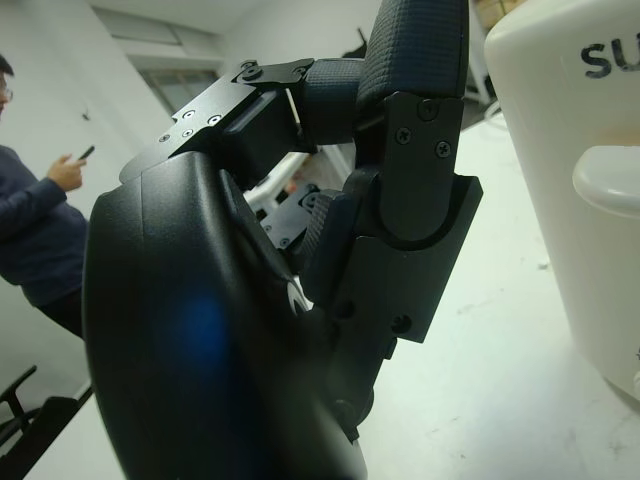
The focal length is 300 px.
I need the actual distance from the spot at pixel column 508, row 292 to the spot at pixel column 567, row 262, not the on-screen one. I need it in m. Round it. 0.10 m
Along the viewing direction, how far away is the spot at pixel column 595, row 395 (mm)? 124 mm
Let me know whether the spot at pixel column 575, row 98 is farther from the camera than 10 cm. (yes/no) no
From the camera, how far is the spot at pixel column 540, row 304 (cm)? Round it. 17 cm
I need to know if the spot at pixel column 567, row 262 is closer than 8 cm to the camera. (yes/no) no
